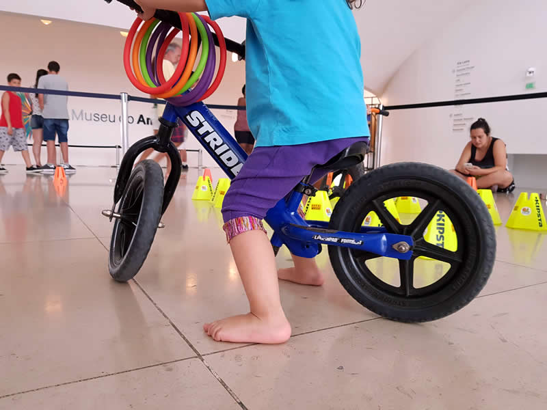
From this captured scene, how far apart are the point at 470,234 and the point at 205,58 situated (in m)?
0.90

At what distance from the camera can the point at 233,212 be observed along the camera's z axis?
3.54 ft

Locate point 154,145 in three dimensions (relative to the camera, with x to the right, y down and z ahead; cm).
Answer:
(-40, -20, 142)

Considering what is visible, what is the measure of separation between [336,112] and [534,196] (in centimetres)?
230

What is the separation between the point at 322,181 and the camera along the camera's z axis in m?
2.91

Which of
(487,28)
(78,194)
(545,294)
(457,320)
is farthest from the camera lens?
(487,28)

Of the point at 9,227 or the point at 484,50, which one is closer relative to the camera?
the point at 9,227

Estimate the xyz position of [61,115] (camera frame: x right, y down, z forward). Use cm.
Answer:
(-304, -129, 598)

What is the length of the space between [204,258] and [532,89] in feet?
22.4

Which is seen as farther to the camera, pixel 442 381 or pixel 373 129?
pixel 373 129

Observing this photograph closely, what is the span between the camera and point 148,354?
0.92 metres

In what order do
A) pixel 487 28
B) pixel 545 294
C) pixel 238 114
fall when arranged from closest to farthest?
pixel 545 294
pixel 238 114
pixel 487 28

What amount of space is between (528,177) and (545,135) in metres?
0.94

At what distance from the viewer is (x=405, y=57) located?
28.8ft

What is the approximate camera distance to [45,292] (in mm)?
1277

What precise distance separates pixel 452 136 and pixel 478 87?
95 cm

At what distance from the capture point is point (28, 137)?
27.9 ft

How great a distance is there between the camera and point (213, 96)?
1071 centimetres

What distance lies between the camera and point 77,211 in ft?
9.07

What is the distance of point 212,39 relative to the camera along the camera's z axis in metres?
1.30

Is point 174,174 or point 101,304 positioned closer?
point 101,304

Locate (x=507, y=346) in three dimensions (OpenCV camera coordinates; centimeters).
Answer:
(57, 34, 101)

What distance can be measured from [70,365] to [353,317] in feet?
2.35
